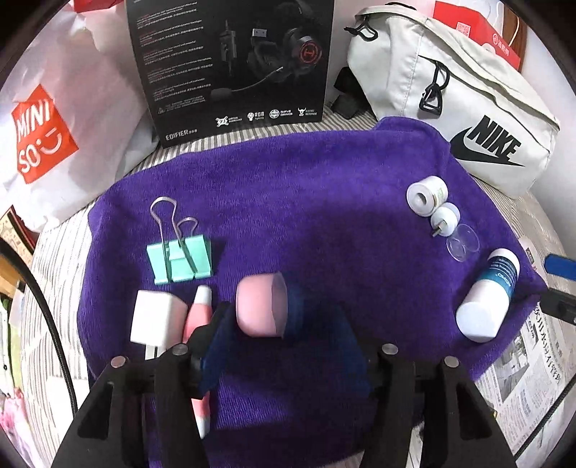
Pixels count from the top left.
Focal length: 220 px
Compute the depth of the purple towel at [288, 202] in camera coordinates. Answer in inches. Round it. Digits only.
7
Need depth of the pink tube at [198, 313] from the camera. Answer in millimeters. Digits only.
113
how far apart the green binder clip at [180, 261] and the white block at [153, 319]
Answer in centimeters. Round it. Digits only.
4
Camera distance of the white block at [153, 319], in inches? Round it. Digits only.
4
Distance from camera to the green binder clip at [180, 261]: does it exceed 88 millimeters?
yes
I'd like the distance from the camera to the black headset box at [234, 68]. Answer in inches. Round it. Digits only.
7
